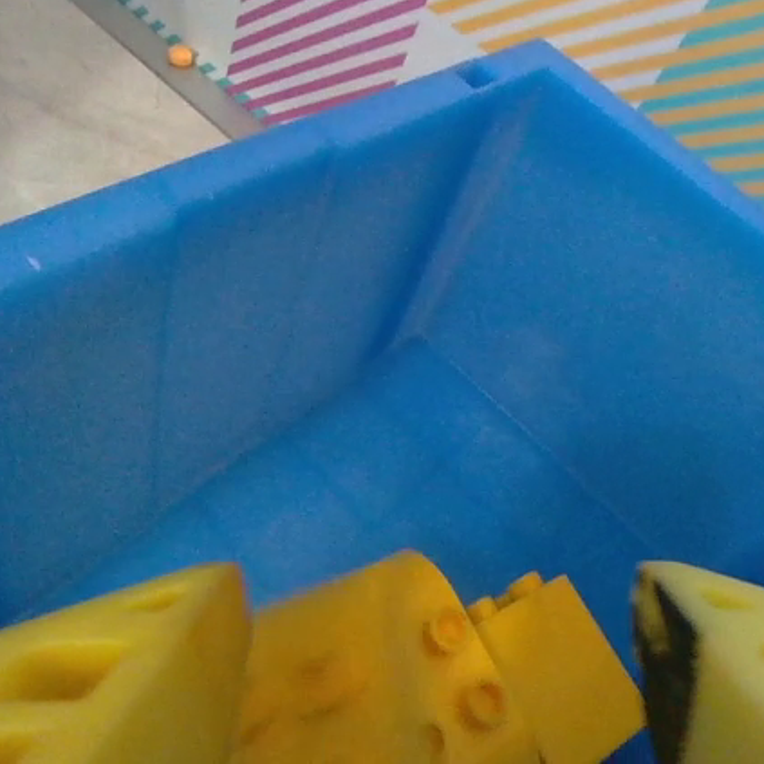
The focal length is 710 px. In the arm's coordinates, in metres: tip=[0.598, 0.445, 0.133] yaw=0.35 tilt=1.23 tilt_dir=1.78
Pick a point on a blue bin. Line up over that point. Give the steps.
Blue bin: at (672, 311)
Where the gripper would land: below the image
Offset right in the image ≈ 0.075 m
Offset up in the image ≈ 0.094 m
Image right, in the arm's axes = (cos(yaw), sin(yaw)) = (cos(0.35), sin(0.35)) = (0.939, 0.343)
Image up, in the arm's axes = (-sin(yaw), cos(yaw)) = (-0.343, 0.939)
Move = offset right × image right + offset up × image up = 0.075 × (0.939, 0.343) + 0.094 × (-0.343, 0.939) = (0.038, 0.114) m
Target = tip + move = (0.598, 0.445) + (0.038, 0.114) = (0.636, 0.559) m
Distance to move = √(0.038² + 0.114²) = 0.120 m
Already lined up (within 0.02 m)? 0.120 ≥ 0.02, so no
